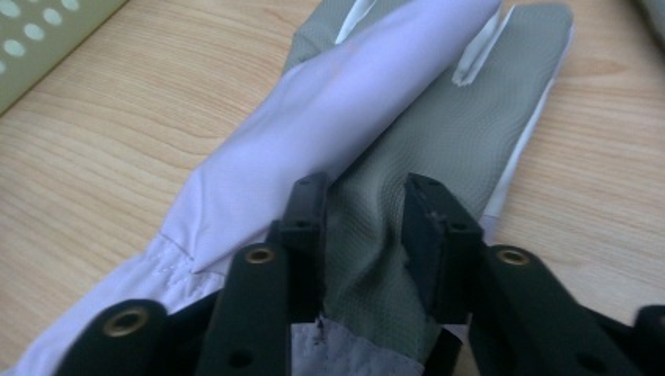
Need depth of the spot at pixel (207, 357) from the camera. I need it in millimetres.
46 mm.
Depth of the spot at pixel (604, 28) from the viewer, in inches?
6.2 in.
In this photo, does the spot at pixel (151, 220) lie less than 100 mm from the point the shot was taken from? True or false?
False.
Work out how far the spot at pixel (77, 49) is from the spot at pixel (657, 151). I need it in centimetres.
32.2 cm.
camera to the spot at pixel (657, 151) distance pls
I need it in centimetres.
12.5 cm.
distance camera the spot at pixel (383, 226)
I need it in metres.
0.097 m.
